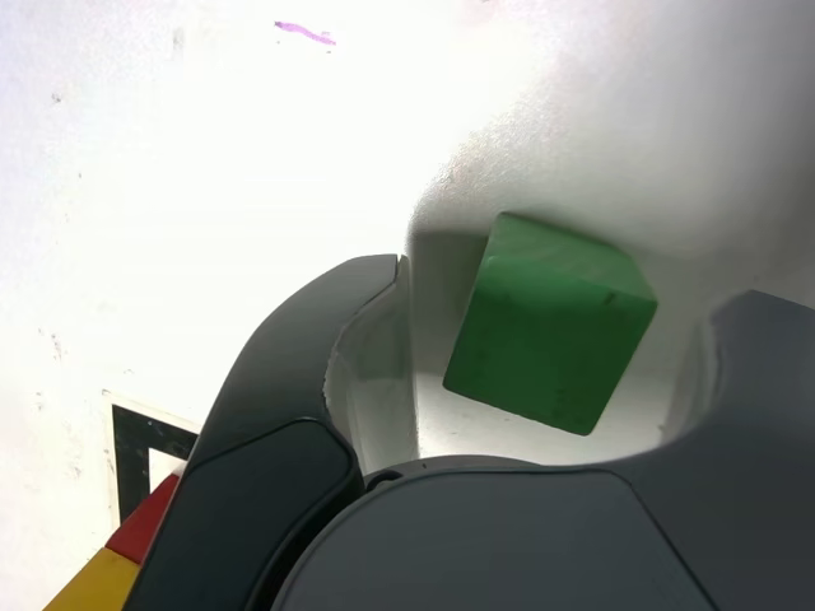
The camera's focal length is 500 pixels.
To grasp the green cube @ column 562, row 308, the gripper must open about 1.5 in.
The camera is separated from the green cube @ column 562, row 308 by 4.5 in.
